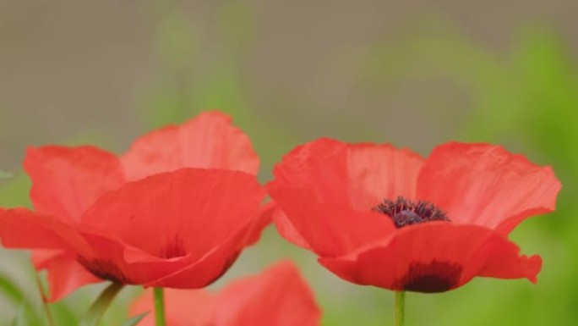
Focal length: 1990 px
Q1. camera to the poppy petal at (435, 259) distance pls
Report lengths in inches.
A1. 31.7 inches

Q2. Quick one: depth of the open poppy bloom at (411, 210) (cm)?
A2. 90.0 centimetres

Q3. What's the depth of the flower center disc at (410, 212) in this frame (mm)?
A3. 894 millimetres

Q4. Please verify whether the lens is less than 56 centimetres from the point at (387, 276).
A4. No

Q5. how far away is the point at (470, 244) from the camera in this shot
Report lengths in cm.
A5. 79.7 centimetres

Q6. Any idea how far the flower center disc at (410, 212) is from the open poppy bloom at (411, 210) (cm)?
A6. 0.6 centimetres

